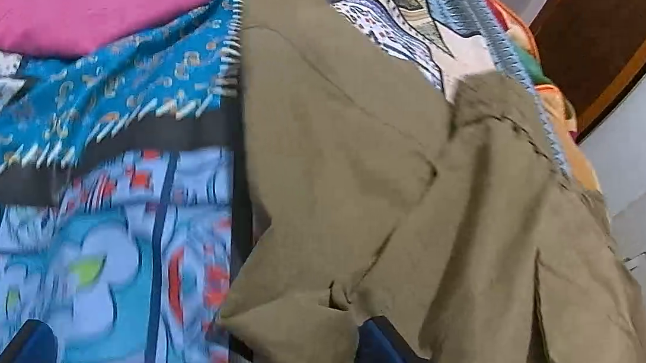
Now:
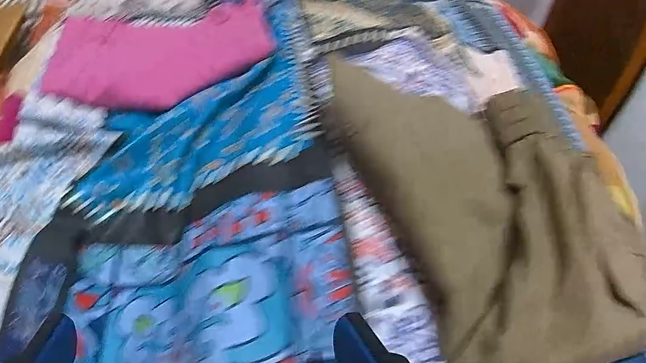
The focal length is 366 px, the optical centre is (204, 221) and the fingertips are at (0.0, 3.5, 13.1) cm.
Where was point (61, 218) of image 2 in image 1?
out of view
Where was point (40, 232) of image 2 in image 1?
out of view
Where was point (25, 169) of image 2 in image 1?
out of view
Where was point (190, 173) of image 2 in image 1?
[89, 126]
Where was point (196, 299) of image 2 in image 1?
[52, 275]
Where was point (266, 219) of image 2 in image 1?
[142, 183]
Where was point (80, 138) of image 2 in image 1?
out of view
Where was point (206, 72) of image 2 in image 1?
[133, 19]
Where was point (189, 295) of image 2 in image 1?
[50, 268]
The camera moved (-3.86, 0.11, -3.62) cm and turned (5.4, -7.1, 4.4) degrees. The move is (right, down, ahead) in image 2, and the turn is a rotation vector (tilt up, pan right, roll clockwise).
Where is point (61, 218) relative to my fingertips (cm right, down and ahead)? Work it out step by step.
In image 1: out of view, so can't triangulate
Estimated depth ~ 25.2 cm
Right of the camera ~ -10.3 cm
Down from the camera ~ -0.2 cm
Offset = (right, down, depth) - fingertips = (-10.3, -0.2, 25.2) - (0.0, 3.5, 13.1) = (-10.3, -3.7, 12.1) cm
Between the fingers? no
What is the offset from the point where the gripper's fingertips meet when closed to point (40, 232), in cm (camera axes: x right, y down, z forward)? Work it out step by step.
In image 1: out of view, so can't triangulate
Estimated depth ~ 23.5 cm
Right of the camera ~ -11.3 cm
Down from the camera ~ 0.8 cm
Offset = (right, down, depth) - fingertips = (-11.3, 0.8, 23.5) - (0.0, 3.5, 13.1) = (-11.3, -2.7, 10.4) cm
Between the fingers? no
